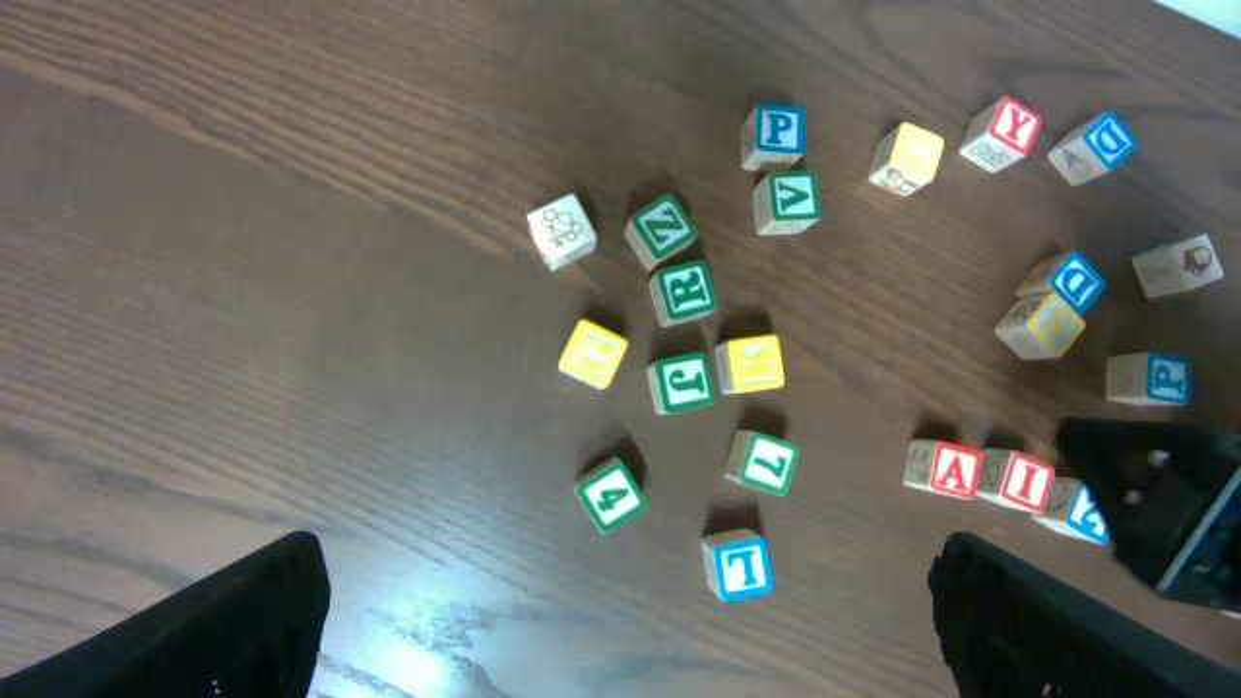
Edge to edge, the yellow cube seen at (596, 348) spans 3.0 cm.
